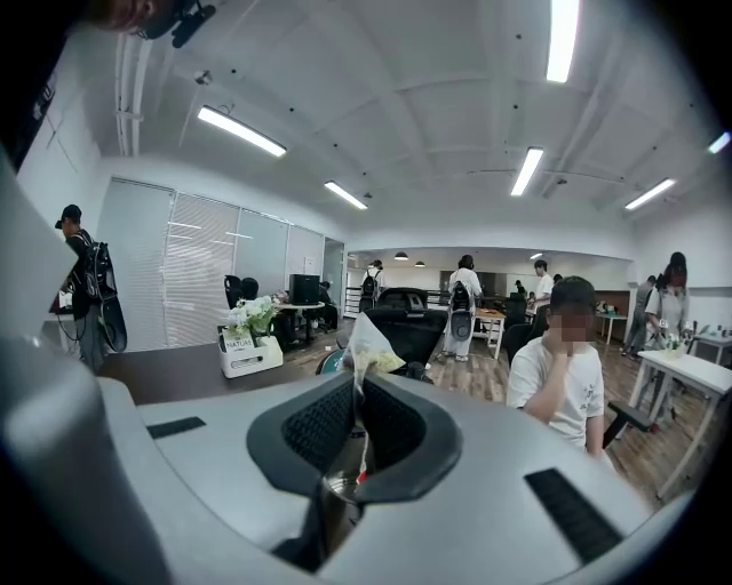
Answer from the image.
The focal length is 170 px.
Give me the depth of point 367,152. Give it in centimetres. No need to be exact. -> 289 centimetres.
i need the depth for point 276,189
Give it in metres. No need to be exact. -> 3.06 metres.
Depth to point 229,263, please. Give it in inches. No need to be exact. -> 98 inches.
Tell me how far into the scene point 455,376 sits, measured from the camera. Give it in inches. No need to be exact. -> 77 inches.
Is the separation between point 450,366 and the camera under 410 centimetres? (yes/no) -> Yes.
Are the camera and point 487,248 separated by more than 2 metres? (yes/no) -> Yes.
